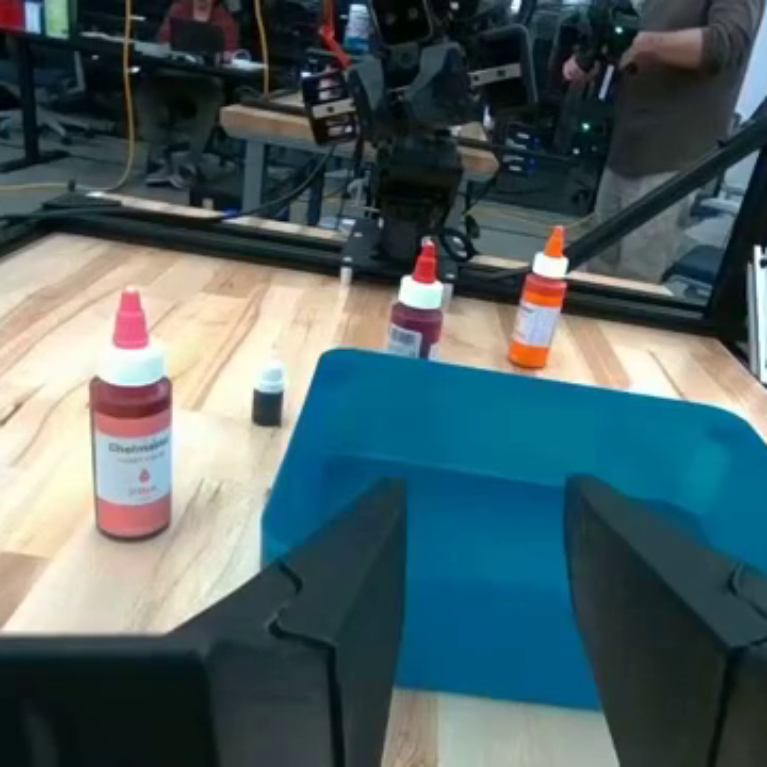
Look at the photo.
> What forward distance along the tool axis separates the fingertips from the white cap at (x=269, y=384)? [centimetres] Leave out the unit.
31.0
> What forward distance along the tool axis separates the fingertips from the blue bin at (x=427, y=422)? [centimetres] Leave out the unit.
29.2
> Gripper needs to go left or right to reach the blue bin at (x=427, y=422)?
left
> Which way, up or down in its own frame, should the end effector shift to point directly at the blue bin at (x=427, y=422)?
down
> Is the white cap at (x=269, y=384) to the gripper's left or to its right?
left
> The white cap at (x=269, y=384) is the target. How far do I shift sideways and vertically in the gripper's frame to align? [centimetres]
left by 11.1 and down by 8.9
